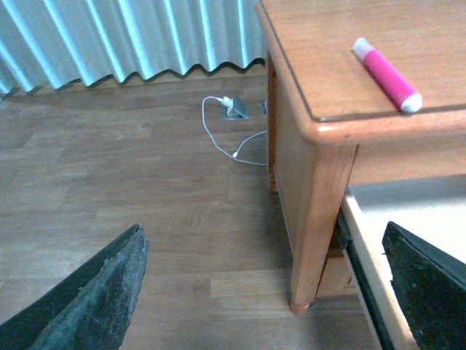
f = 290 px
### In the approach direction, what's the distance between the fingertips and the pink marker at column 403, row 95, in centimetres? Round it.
Something like 17 cm.

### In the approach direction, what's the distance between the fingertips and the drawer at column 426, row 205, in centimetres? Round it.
Something like 26 cm.

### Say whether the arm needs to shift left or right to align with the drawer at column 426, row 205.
Right, as far as I can tell.

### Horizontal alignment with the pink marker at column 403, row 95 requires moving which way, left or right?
Right, judging by the image.

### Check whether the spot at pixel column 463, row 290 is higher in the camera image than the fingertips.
No.

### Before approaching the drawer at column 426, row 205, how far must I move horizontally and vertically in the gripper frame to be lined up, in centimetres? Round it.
It's 27 cm right and 17 cm down.

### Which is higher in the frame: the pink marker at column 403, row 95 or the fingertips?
In the frame, the pink marker at column 403, row 95 appears higher than the fingertips.

